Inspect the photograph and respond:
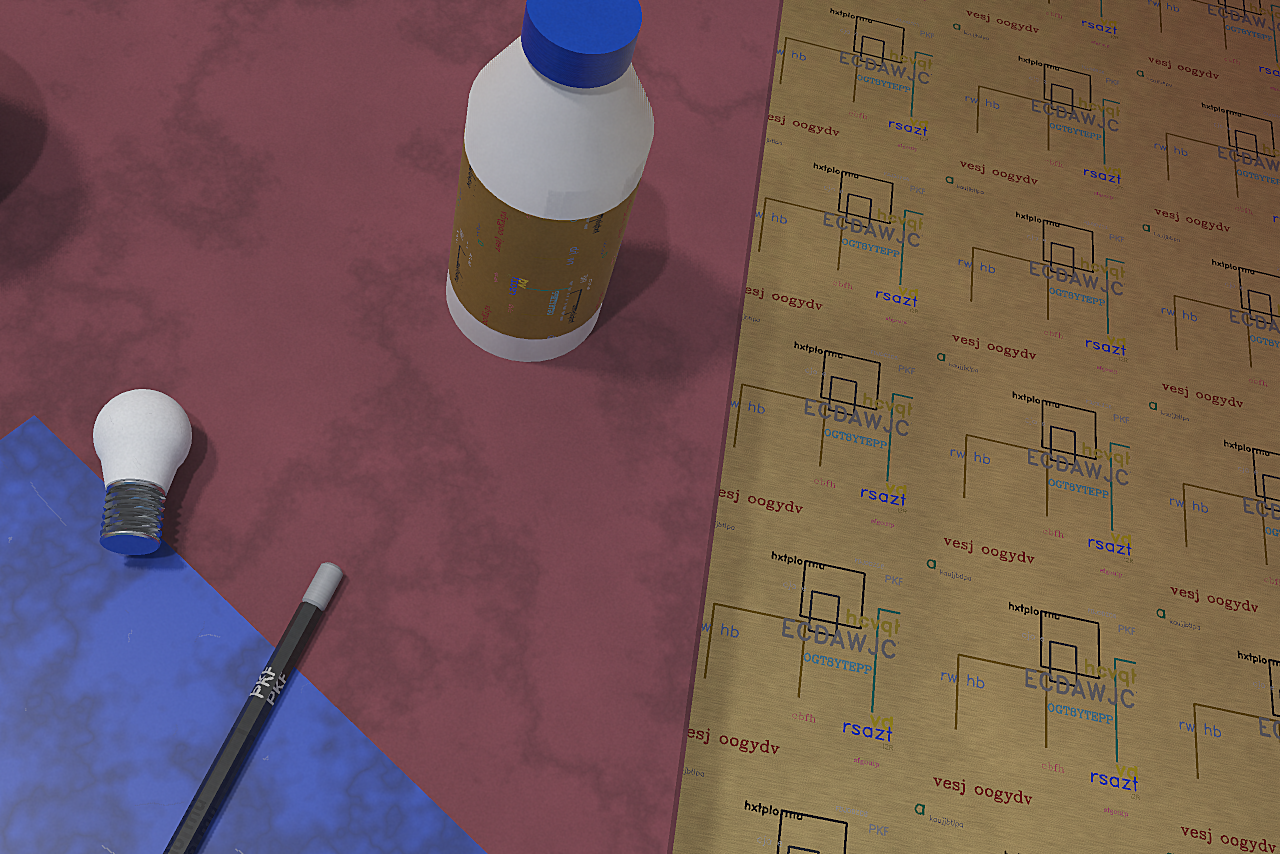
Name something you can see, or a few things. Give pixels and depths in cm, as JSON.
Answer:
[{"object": "bulb", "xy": [138, 466], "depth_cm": 39.8}]

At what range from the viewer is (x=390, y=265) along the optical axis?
471 millimetres

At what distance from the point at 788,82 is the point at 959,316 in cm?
33.4

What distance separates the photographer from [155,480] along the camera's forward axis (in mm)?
400

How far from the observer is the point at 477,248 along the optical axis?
41.9 centimetres

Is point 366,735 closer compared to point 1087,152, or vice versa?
point 366,735

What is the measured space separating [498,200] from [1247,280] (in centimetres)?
136.5

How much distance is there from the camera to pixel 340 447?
438 millimetres

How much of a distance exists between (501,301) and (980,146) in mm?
1240

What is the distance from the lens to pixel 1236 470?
1429 millimetres

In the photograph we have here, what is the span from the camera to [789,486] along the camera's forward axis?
1.322 metres

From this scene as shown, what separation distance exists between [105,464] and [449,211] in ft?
0.491

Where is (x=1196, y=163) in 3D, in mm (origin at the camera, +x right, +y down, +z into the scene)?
(648, -307, 1617)

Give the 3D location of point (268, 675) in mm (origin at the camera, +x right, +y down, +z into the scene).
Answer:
(-106, 71, 394)

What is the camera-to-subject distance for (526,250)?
1.335 feet

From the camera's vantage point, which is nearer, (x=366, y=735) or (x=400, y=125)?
(x=366, y=735)

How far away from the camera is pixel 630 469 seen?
45.3 centimetres

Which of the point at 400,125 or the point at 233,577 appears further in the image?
the point at 400,125
